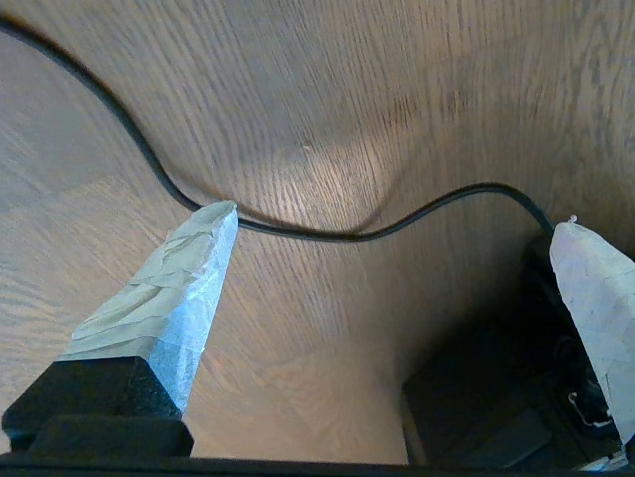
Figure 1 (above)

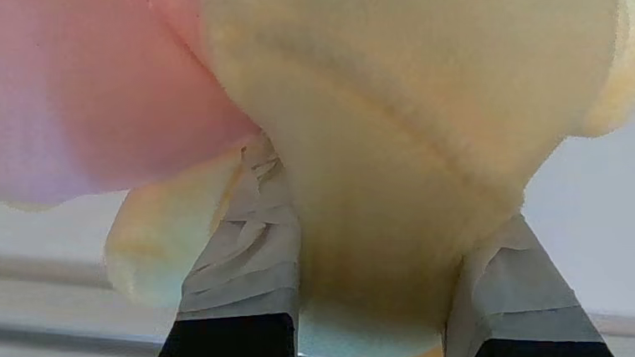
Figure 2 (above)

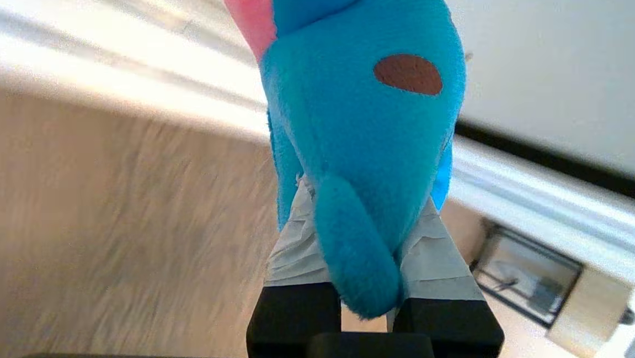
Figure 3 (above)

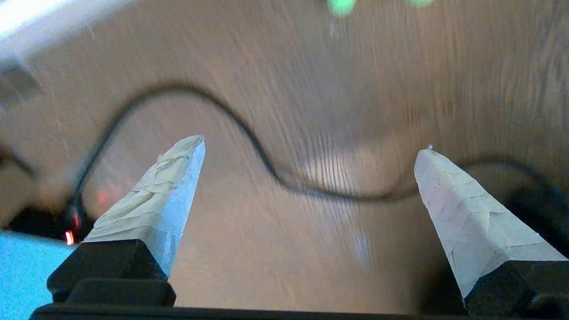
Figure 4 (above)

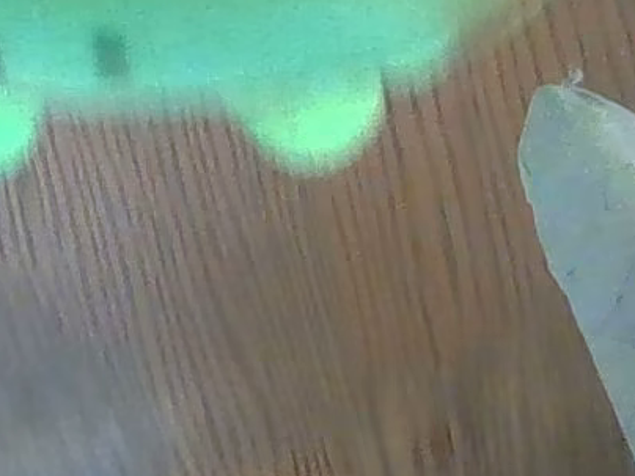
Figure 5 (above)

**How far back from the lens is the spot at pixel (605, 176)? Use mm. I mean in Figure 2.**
Around 221 mm

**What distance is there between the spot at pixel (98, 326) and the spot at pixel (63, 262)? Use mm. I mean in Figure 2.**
Around 28 mm

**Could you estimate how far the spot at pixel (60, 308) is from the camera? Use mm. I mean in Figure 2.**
Around 207 mm

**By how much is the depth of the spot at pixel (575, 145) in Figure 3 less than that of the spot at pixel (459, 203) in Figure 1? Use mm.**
104 mm

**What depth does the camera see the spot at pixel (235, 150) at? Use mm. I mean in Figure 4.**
Around 355 mm

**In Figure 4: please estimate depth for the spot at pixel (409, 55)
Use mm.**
Around 337 mm

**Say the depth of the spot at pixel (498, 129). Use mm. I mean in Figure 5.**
Around 315 mm

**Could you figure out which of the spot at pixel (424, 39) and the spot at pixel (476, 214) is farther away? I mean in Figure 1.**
The spot at pixel (476, 214)

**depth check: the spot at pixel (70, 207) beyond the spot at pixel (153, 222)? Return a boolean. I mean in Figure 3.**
False

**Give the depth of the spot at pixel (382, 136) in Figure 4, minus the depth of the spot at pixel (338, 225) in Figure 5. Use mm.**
79 mm

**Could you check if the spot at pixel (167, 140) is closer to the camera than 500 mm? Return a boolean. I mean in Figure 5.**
True

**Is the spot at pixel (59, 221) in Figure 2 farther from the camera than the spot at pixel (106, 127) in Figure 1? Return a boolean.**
False

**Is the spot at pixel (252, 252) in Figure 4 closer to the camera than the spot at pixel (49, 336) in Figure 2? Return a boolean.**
False

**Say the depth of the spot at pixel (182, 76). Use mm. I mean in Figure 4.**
Around 304 mm

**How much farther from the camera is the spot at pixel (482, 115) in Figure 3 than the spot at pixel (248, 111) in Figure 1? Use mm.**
62 mm

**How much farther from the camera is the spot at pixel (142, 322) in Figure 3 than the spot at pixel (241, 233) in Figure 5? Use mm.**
151 mm

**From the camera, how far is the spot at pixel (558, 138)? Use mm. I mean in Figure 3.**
Around 349 mm

